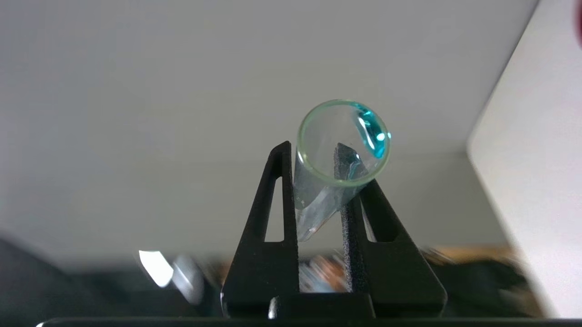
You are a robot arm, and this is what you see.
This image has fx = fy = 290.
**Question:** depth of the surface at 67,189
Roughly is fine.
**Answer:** 0.64 metres

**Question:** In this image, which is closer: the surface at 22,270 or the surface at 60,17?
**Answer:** The surface at 60,17

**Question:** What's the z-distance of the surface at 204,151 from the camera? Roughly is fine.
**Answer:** 0.54 metres

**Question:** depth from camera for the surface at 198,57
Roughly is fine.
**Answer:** 0.40 metres

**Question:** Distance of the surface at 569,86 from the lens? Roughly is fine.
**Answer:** 0.31 metres

